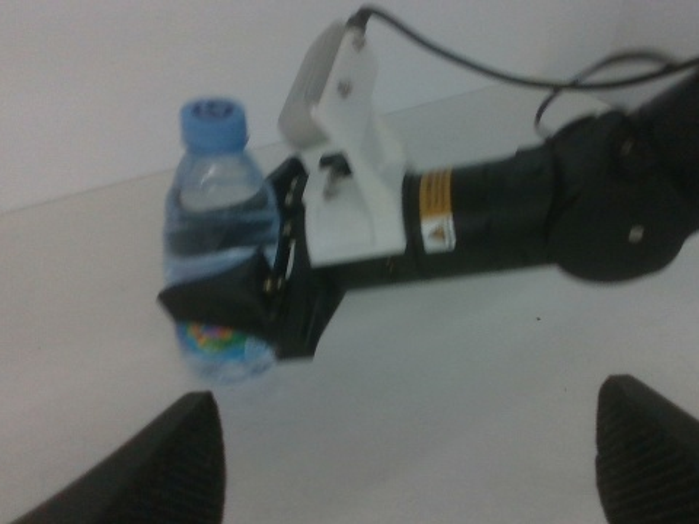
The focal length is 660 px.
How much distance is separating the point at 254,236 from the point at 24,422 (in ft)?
0.65

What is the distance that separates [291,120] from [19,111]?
349 mm

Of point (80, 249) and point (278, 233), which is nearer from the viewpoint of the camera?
point (278, 233)

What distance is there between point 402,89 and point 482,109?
0.344 ft

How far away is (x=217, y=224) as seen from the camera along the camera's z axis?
32.4 centimetres

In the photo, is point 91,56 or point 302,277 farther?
point 91,56

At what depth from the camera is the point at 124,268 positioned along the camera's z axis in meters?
0.53

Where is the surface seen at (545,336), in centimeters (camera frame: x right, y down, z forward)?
(14.1, 5.4, 46.4)

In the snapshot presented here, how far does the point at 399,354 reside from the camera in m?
0.45

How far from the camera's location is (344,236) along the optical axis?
1.041 feet

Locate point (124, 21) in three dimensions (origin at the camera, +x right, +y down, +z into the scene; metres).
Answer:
(-0.179, -0.193, 0.547)

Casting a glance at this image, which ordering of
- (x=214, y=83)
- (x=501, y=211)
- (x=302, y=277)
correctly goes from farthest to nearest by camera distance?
(x=214, y=83) > (x=302, y=277) > (x=501, y=211)

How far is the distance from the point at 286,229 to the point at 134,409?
166mm

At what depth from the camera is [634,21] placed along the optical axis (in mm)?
869

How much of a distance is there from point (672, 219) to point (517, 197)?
67 millimetres

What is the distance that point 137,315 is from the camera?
0.49 meters

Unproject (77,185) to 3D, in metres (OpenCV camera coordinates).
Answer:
(-0.238, -0.067, 0.606)

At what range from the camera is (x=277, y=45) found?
63.2 cm

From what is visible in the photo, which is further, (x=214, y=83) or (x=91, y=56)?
(x=214, y=83)

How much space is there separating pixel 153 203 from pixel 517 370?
35.6 centimetres

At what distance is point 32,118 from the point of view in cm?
55.3

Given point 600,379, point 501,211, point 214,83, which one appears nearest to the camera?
point 501,211

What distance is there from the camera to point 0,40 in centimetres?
50.9
